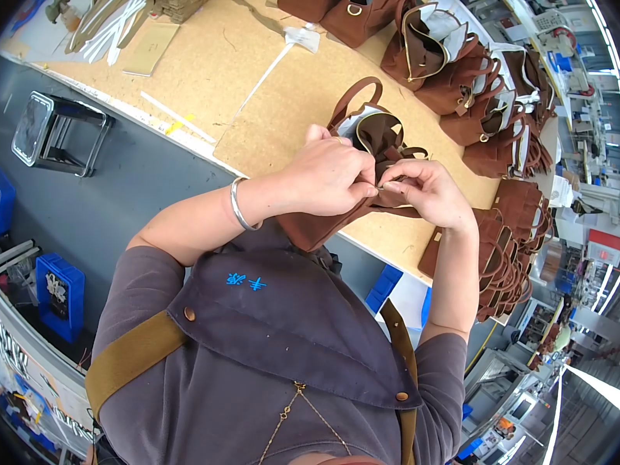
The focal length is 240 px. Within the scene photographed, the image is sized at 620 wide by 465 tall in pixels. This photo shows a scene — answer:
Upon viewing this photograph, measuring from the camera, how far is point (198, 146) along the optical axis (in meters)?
0.44

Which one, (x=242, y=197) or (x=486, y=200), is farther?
(x=486, y=200)

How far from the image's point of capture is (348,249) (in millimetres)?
1473

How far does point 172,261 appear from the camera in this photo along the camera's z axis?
0.756 feet

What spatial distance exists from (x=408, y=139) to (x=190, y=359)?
0.68m

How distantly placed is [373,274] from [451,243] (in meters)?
1.33

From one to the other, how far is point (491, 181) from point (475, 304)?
737 mm

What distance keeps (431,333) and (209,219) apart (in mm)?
330

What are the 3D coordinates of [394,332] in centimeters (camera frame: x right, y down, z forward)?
(11.7, 14.0, 29.9)

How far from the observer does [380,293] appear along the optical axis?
1428 mm

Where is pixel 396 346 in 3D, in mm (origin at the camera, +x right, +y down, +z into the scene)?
(112, 149, 273)

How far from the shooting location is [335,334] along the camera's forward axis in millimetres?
215

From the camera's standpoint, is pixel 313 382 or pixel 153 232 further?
pixel 153 232

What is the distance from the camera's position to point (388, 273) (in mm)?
1518

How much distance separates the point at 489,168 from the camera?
573 mm

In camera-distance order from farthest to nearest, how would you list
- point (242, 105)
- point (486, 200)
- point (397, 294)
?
point (397, 294), point (486, 200), point (242, 105)

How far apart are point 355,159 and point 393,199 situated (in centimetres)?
8.0

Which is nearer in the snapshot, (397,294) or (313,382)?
(313,382)

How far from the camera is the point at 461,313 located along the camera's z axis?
272mm

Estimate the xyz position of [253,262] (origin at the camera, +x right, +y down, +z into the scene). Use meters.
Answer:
(-0.062, 0.034, 0.258)

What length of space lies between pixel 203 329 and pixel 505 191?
1.03 metres

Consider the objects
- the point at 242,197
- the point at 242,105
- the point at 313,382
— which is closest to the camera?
the point at 313,382

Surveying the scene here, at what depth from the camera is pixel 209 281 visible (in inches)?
8.14
